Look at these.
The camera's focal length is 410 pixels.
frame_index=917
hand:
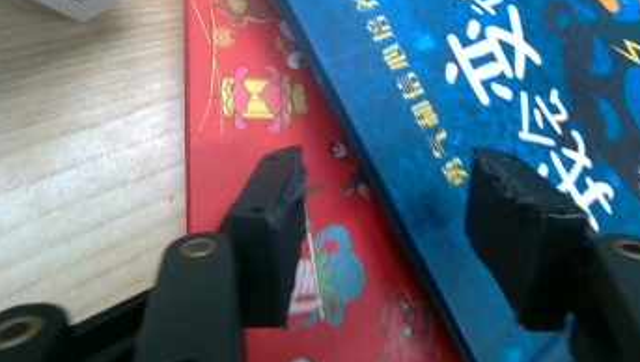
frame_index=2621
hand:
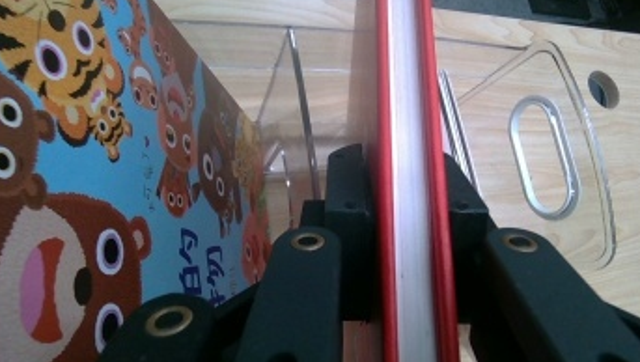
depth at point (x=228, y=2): 346 millimeters.
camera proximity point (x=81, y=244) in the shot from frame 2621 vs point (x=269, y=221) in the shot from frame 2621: Point (x=81, y=244) in the shot from frame 2621.
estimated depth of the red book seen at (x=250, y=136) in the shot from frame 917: 117 millimeters.
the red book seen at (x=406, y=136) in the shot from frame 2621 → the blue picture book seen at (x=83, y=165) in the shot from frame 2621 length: 75 millimeters.
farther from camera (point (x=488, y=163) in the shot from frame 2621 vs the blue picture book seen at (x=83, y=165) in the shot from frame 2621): Point (x=488, y=163) in the shot from frame 2621.
